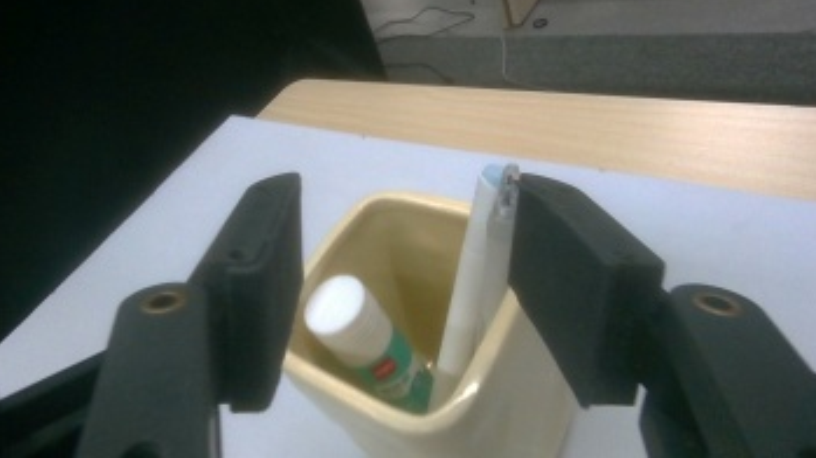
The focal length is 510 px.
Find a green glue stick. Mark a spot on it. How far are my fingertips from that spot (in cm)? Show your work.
Where the fingertips would meet: at (401, 207), depth ≈ 11.2 cm
Green glue stick: at (349, 325), depth ≈ 18.0 cm
Forward = object depth − fingertip depth = 18.0 − 11.2 = 6.8 cm
Right of the fingertips ≈ -1.3 cm
Down from the fingertips ≈ 4.6 cm
Distance = √(forward² + right² + down²) = √(6.8² + (-1.3)² + 4.6²) = 8.3 cm
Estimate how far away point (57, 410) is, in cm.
6.0
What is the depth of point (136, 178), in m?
1.269
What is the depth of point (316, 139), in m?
0.471
